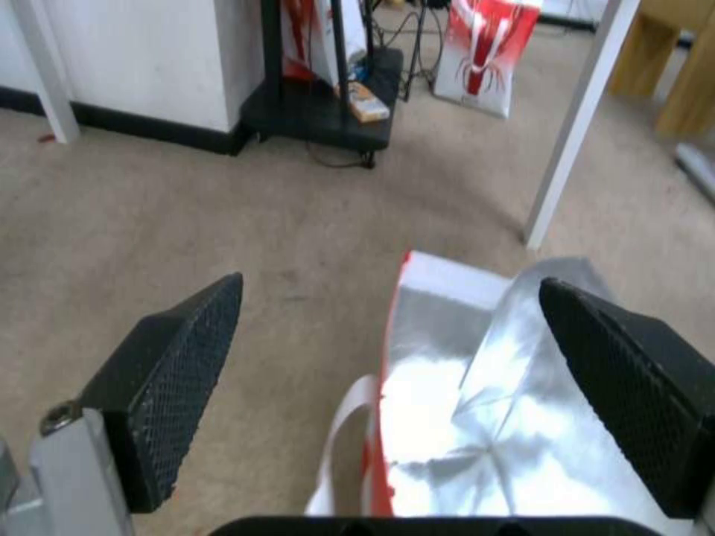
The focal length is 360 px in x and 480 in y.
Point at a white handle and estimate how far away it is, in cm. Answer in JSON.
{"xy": [358, 397], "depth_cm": 27.9}
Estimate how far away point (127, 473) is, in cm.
6.8
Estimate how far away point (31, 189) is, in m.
0.788
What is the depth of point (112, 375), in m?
0.073
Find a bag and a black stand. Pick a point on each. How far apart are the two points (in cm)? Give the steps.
Bag: at (488, 30), depth ≈ 120.3 cm
Black stand: at (287, 106), depth ≈ 100.4 cm
Offset across the image ≈ 68.6 cm
Depth offset = 120.3 − 100.4 = 19.9 cm
Distance = √(offset across the image² + depth offset²) = √(68.6² + 19.9²) = 71.4 cm
